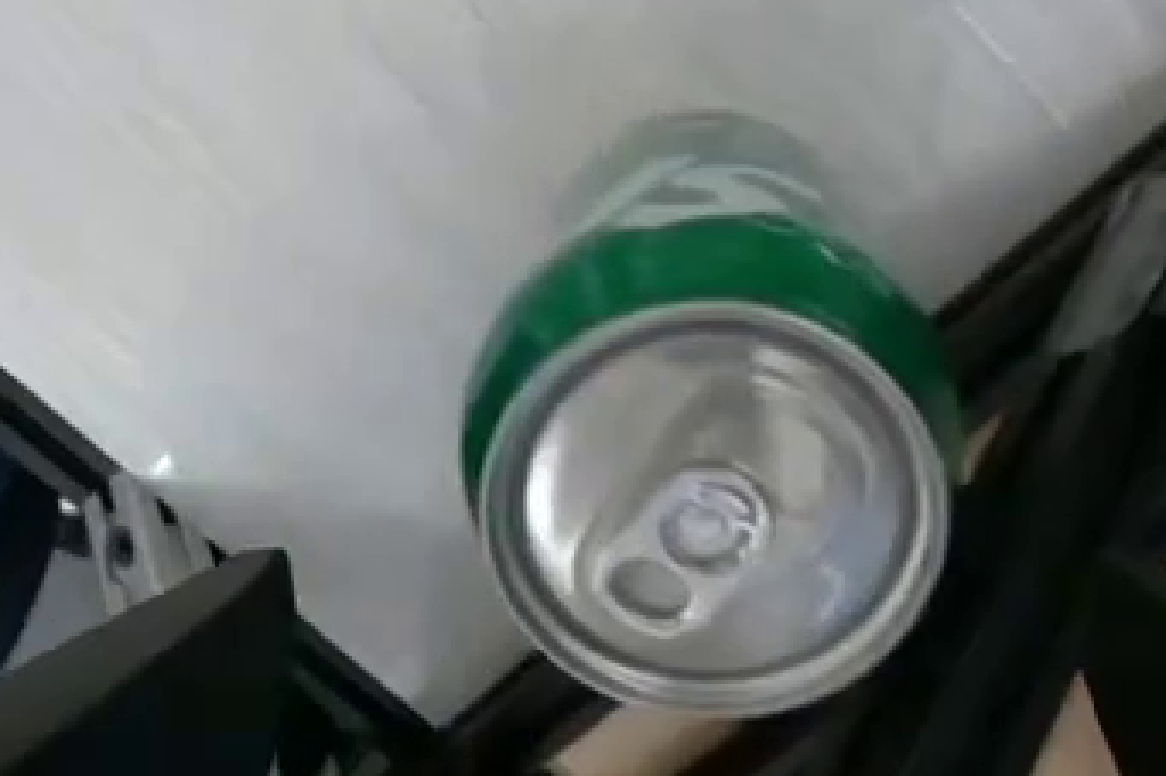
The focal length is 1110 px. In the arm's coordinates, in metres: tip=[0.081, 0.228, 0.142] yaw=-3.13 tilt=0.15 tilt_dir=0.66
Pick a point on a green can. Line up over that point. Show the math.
Green can: at (726, 470)
Spot straight below the gripper: (701, 489)
Gap right in the picture ≈ 0.003 m
Gap up in the picture ≈ 0.002 m
Picture right, in the arm's axes = (cos(yaw), sin(yaw)) = (cos(-3.13), sin(-3.13)) = (-1.000, -0.012)
Picture up, in the arm's axes = (-sin(yaw), cos(yaw)) = (0.012, -1.000)
Move = gap right × picture right + gap up × picture up = 0.003 × (-1.000, -0.012) + 0.002 × (0.012, -1.000) = (-0.003, -0.002) m
New position = tip + move = (0.081, 0.228) + (-0.003, -0.002) = (0.078, 0.226) m
Length of the move = √((-0.003)² + (-0.002)²) = 0.004 m
Already lined up (within 0.02 m)? 0.004 < 0.02, so yes
